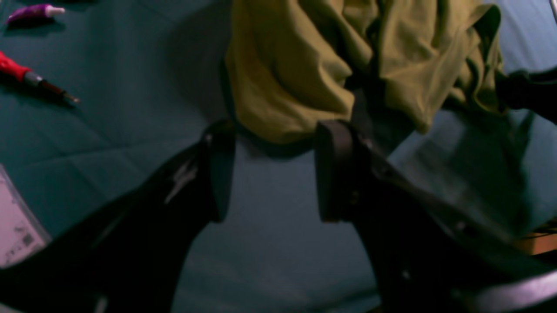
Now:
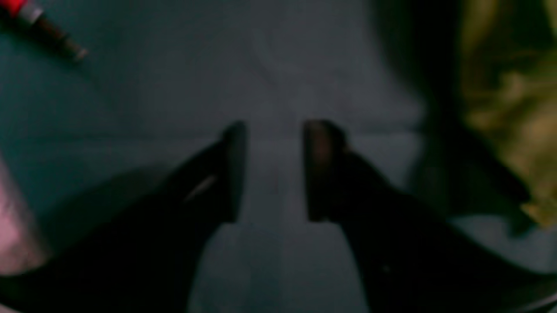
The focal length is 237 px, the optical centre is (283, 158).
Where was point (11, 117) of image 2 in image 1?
[14, 147]
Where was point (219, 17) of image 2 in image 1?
[168, 72]
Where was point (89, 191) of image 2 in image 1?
[74, 191]
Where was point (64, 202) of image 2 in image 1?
[52, 203]
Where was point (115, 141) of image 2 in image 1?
[96, 153]
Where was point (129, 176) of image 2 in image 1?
[107, 176]
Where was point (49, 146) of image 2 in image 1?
[43, 164]
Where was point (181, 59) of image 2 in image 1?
[144, 97]
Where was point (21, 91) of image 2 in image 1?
[24, 129]
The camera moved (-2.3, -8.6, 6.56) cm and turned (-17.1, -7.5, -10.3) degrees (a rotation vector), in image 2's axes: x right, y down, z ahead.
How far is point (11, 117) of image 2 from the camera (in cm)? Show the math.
In image 1: (14, 147)
Lens distortion: too large to triangulate
Depth ≈ 14.9 cm
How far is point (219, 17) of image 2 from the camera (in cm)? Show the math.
In image 1: (168, 72)
Lens distortion: small
With the camera's turn undone = (168, 72) rotated by (17.1, 7.5, 10.3) degrees = (213, -33)
Parallax in y = -33 - 17 = -50 px
Pixels from centre = -33 - 158 = -191 px
Depth = (focal length × move down - pixels from centre × move ahead) / parallax = (237 × (-8.6) - (-191) × 6.56) / (-50) = (-2038.2 - (-1252.96)) / (-50) = -785.24 / (-50) = 15.7 cm
